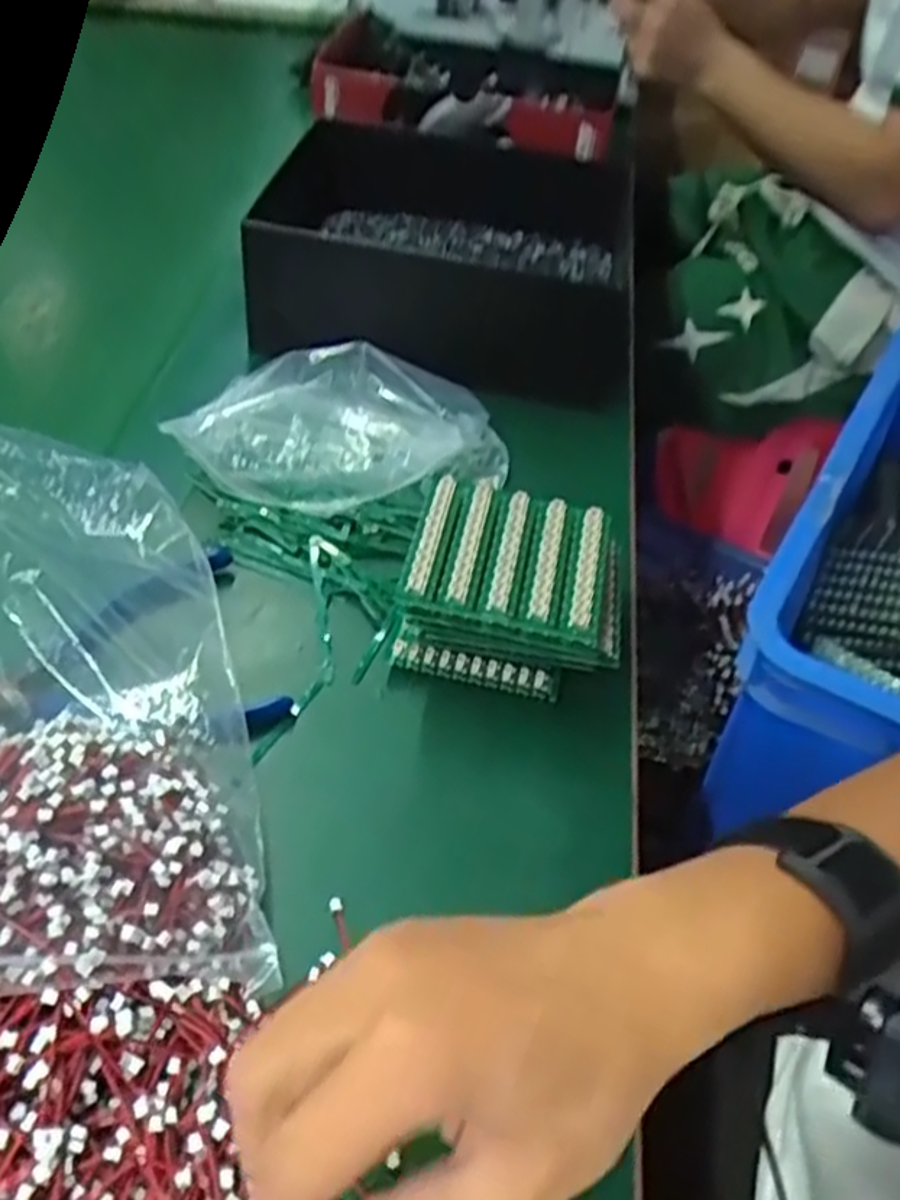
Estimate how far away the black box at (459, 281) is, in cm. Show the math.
Edges: (240, 229), (627, 289)
Actual size ≈ 26.5 cm
Size in the image = √((627 − 240)² + (289 − 229)²) = 392 px
Focal length ≈ 950 px
Distance from the camera = focal length × actual size / size in the image = 950 × 26.5 / 392 = 64.2 cm
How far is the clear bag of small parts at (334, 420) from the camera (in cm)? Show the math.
Edges: (189, 457), (477, 400)
Actual size ≈ 16.0 cm
Size in the image = √((477 − 189)² + (457 − 400)²) = 294 px
Distance from the camera = focal length × actual size / size in the image = 950 × 16.0 / 294 = 51.7 cm
